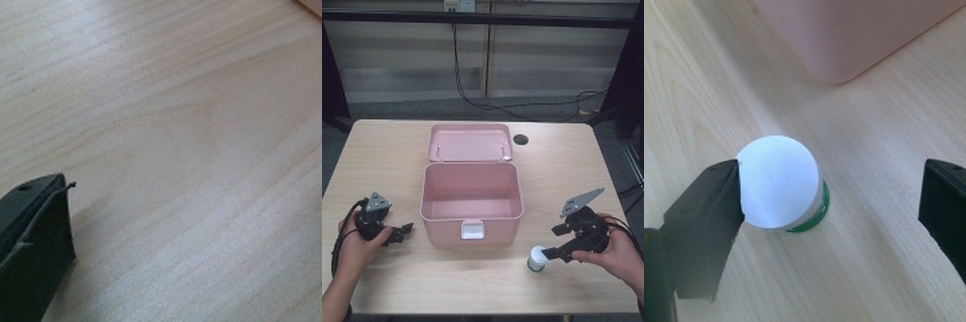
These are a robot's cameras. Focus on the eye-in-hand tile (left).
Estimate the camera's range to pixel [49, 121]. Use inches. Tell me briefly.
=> Pixel [49, 121] lies at roughly 4.9 in from the camera.
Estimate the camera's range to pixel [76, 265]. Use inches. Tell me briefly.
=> Pixel [76, 265] lies at roughly 4.0 in from the camera.
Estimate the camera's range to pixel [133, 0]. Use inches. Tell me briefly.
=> Pixel [133, 0] lies at roughly 6.0 in from the camera.
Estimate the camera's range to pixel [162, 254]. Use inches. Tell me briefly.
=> Pixel [162, 254] lies at roughly 4.0 in from the camera.
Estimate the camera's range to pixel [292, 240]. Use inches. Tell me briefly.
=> Pixel [292, 240] lies at roughly 4.0 in from the camera.
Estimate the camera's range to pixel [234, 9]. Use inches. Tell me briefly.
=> Pixel [234, 9] lies at roughly 5.8 in from the camera.
